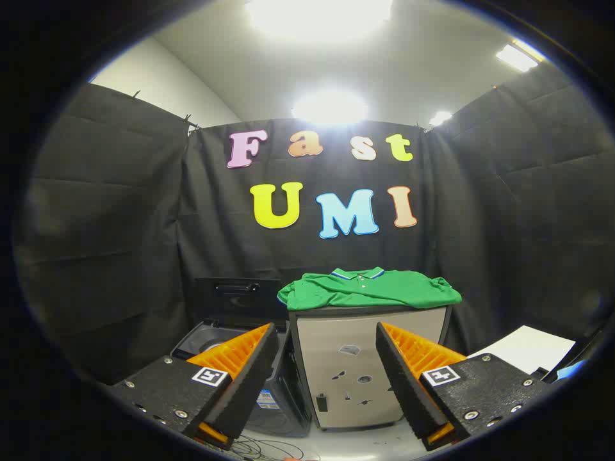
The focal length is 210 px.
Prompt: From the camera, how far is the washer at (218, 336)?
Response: I'd say 65.0 cm.

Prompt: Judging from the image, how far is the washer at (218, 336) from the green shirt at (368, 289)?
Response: About 60.4 cm apart.

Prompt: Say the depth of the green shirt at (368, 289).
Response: Around 46.7 cm.

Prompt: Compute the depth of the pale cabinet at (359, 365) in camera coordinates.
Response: Estimated at 41.2 cm.

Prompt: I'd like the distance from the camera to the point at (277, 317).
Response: Close to 66.8 cm.

